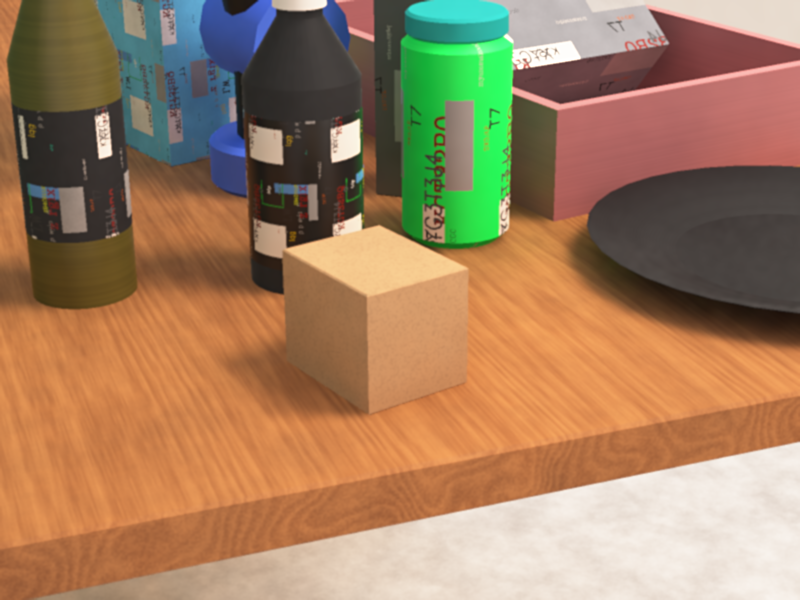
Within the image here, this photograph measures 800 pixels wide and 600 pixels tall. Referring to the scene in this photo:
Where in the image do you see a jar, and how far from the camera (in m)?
(456, 122), 0.874 m

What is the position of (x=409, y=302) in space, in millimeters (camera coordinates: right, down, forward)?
(5, 1, 698)

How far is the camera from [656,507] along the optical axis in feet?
7.587

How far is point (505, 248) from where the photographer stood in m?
0.912

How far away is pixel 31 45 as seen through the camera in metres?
0.776

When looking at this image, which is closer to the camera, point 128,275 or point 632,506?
point 128,275

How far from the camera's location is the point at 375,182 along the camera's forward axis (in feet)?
3.391

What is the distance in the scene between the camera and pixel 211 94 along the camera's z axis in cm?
107.2

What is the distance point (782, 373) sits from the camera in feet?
2.448

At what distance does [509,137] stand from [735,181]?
17.7 centimetres

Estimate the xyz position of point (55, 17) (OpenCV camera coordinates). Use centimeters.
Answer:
(-18.2, -14.9, 77.3)

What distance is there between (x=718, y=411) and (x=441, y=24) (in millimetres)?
289

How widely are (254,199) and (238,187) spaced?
167mm

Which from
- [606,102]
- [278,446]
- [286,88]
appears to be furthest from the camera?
[606,102]

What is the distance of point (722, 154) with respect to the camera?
1.018 meters

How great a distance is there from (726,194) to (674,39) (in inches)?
10.28

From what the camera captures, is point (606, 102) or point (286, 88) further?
point (606, 102)

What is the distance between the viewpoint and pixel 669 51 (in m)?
1.198
